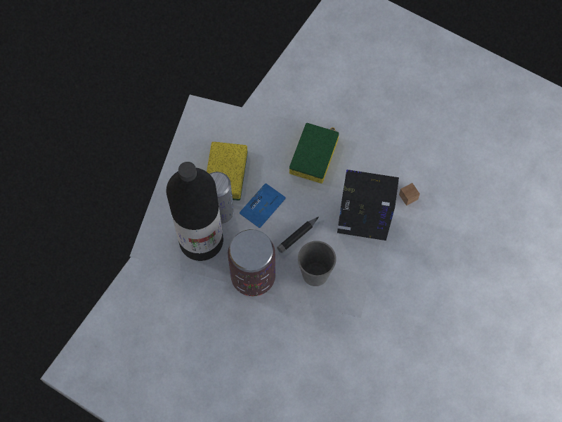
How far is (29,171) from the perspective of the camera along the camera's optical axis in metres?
2.66

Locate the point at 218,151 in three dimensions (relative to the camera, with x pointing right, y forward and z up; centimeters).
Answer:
(-12.8, 192.4, 12.1)

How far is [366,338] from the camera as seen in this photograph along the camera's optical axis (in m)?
1.79

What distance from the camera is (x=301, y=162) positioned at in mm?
1914

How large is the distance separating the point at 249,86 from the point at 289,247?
1020 millimetres

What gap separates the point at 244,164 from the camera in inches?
75.68

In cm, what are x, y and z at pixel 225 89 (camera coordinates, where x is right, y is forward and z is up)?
(-16.4, 277.1, 35.5)

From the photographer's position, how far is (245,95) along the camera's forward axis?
2.76 metres

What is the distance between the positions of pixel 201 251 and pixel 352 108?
46.1cm

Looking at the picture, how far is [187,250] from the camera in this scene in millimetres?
1826

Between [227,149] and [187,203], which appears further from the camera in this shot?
[227,149]

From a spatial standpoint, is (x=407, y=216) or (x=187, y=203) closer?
(x=187, y=203)

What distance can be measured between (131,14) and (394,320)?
1502 mm

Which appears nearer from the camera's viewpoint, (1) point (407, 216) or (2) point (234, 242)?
(2) point (234, 242)

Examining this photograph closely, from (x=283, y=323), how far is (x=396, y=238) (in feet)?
0.94

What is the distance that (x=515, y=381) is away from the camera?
175.9 cm

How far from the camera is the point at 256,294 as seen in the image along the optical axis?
1.81 metres
